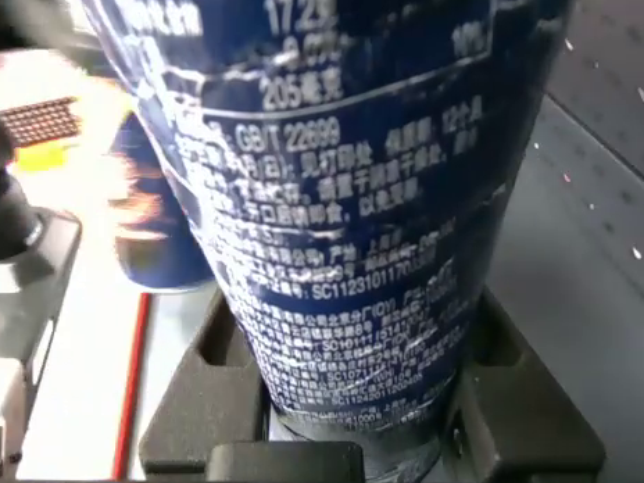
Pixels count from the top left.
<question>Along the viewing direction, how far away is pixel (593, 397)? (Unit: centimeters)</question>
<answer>24.7 cm.</answer>
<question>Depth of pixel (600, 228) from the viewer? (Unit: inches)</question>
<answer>12.6 in.</answer>
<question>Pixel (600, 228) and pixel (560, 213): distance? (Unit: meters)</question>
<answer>0.036 m.</answer>
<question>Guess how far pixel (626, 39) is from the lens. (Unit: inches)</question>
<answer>11.0 in.</answer>
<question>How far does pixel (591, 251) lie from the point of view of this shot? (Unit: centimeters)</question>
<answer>32.1 cm.</answer>
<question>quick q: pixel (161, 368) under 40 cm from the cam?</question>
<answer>Yes.</answer>
